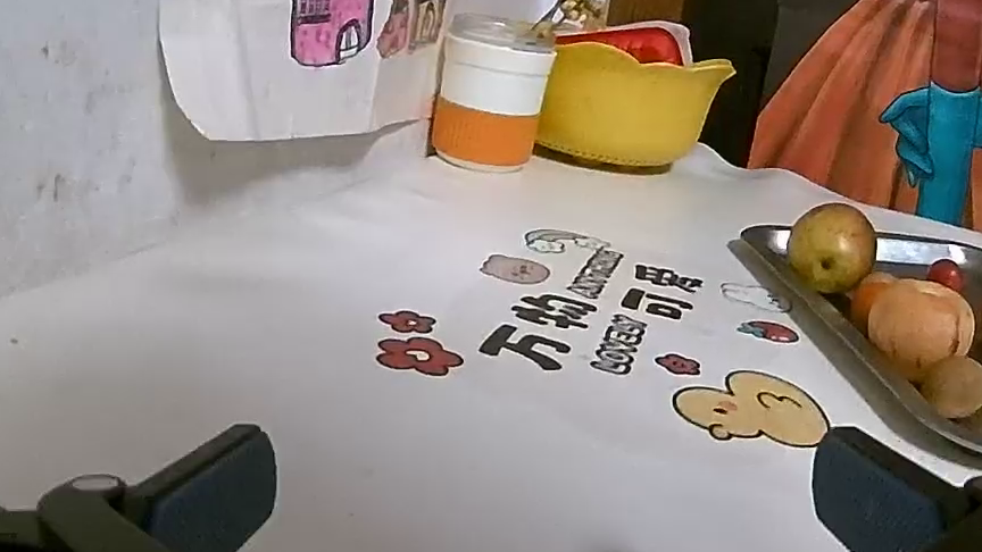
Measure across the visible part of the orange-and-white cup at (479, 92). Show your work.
Physical size ≈ 7.8 cm
Endpoints: (439, 86), (542, 103)
Size in pixels = sqrt((542 - 439)^2 + (103 - 86)^2) = 104 px
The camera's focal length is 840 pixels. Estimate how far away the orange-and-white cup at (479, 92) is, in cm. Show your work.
Depth = focal length * physical size / size in pixels = 840 * 7.8 / 104 = 63.0 cm
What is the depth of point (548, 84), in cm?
67.6
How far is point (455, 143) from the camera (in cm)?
62.1
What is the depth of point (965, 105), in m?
0.995
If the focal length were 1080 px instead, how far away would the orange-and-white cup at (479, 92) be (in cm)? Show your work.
Depth = focal length * physical size / size in pixels = 1080 * 7.8 / 104 = 81.0 cm
